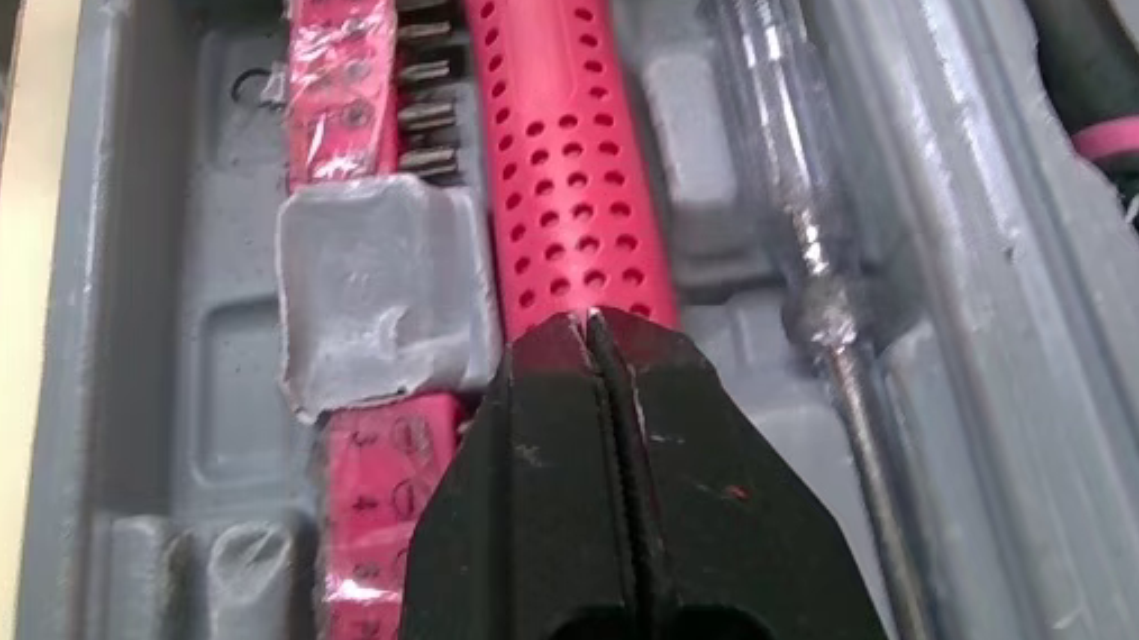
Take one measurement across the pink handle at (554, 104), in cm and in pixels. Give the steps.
True size ≈ 2.0 cm
Endpoints: (482, 115), (624, 95)
Size in the image = √((624 − 482)² + (115 − 95)²) = 143 px
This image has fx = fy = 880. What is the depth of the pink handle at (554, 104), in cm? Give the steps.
Depth = focal length × true size ÷ size in the image = 880 × 2.0 ÷ 143 = 12.3 cm
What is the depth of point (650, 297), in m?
0.110
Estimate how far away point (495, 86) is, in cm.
12.6
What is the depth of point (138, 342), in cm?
12.4
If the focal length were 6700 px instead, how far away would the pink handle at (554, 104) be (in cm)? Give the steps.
Depth = focal length × true size ÷ size in the image = 6700 × 2.0 ÷ 143 = 93.7 cm
